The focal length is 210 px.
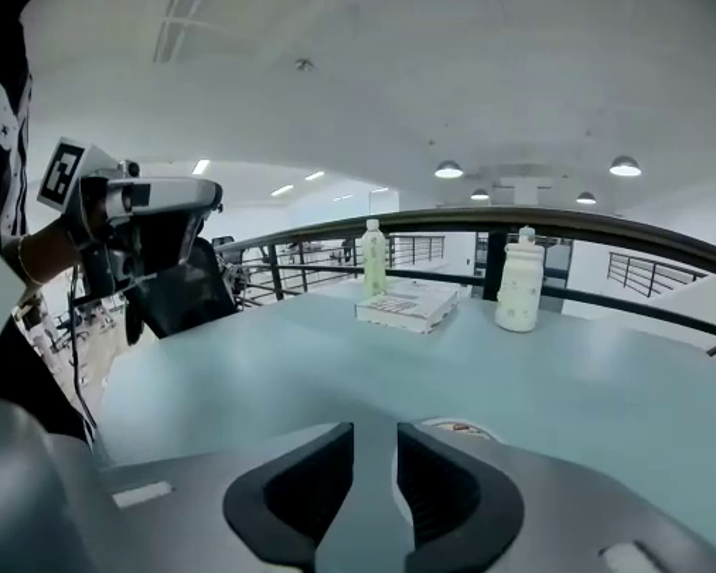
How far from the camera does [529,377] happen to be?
0.222 meters

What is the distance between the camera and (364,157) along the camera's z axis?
4493 mm

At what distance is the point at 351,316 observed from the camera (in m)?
0.507

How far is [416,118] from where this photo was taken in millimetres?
3964

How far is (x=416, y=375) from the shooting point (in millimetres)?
264

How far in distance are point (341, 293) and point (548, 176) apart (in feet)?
24.866

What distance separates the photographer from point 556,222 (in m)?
0.457

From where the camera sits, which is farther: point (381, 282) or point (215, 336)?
point (381, 282)

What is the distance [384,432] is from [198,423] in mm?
216

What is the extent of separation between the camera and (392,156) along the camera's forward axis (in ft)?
15.815

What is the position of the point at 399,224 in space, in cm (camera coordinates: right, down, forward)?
(15.6, -24.0, 80.2)

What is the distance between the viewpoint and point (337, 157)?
4.170 meters

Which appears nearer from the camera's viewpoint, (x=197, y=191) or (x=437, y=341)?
(x=197, y=191)

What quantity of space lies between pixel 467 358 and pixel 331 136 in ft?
15.293

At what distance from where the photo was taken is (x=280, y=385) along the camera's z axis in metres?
0.263

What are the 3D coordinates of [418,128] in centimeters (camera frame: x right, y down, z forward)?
(128.9, -364.6, 427.9)

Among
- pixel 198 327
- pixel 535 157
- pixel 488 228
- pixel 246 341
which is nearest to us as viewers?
pixel 246 341

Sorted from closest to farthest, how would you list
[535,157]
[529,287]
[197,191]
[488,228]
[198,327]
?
[197,191], [529,287], [198,327], [488,228], [535,157]

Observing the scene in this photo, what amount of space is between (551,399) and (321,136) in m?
4.684

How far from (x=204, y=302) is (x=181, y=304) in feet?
0.249

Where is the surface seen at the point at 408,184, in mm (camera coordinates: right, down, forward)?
(1389, -2941, 5829)

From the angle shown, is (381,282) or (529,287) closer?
(529,287)

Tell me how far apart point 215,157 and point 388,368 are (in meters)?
4.102
